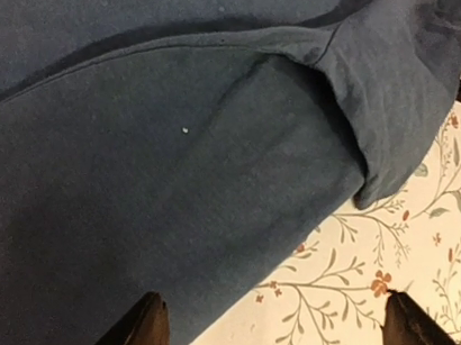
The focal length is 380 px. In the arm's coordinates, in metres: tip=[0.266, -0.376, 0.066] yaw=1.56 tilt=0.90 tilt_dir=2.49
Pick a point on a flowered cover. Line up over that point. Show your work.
Flowered cover: at (304, 333)
Where the gripper would land: (191, 279)
Error right in the image ≈ 0.063 m
Error up in the image ≈ -0.036 m
Image right, in the arm's axes = (cos(yaw), sin(yaw)) = (cos(1.56), sin(1.56)) = (0.011, 1.000)
Image up, in the arm's axes = (-sin(yaw), cos(yaw)) = (-1.000, 0.011)
Move = error right × image right + error up × image up = 0.063 × (0.011, 1.000) + (-0.036) × (-1.000, 0.011) = (0.037, 0.063) m
New position = tip + move = (0.266, -0.376) + (0.037, 0.063) = (0.303, -0.313) m
Distance to move = √(0.037² + 0.063²) = 0.073 m
Lined up to begin with (within 0.02 m)? 0.073 ≥ 0.02, so no
